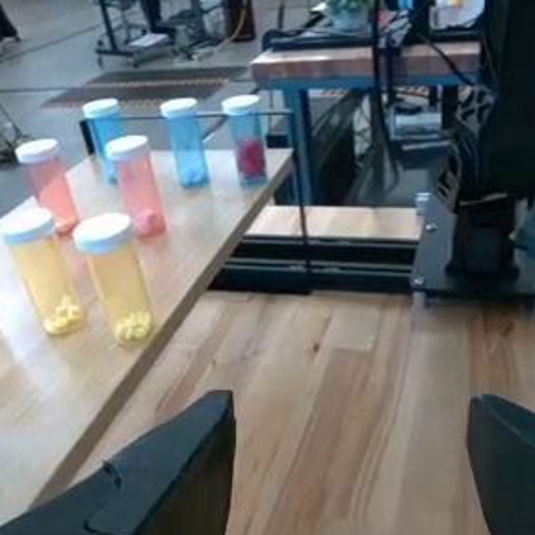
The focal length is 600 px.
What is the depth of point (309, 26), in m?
1.60
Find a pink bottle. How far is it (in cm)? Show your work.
Pixel: (38, 155)
Edge pixels: (34, 142), (62, 232)
Size in pixels = sqrt((62 - 34)^2 + (232 - 142)^2) = 94 px
Actual size: about 6.0 cm
Distance from the camera = focal length * actual size / size in pixels = 600 * 6.0 / 94 = 38.3 cm
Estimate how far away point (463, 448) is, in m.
0.40
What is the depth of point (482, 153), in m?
0.48
